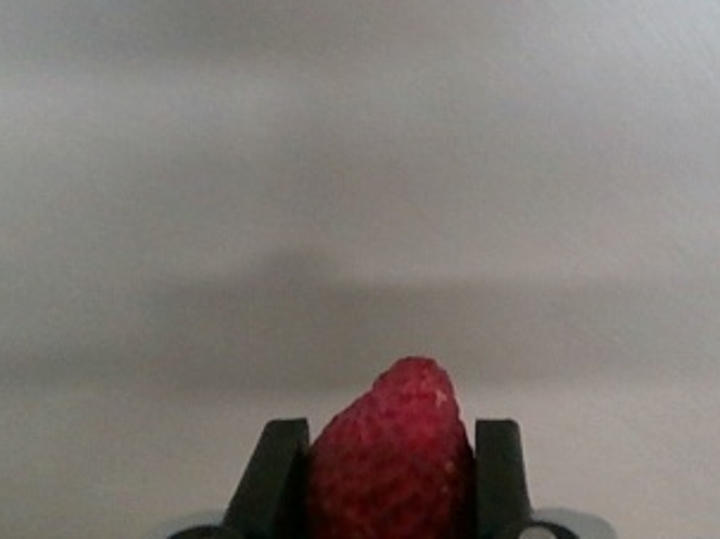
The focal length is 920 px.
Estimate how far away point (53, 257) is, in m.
0.23
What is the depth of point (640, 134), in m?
0.22
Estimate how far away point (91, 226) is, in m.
0.23
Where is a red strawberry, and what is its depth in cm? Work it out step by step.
Position in the image: (390, 466)
Endpoints: (307, 482), (471, 482)
Apparent size = 471 - 307 = 164 px
Actual size ≈ 2.6 cm
Distance = focal length × actual size / apparent size = 920 × 2.6 / 164 = 14.6 cm
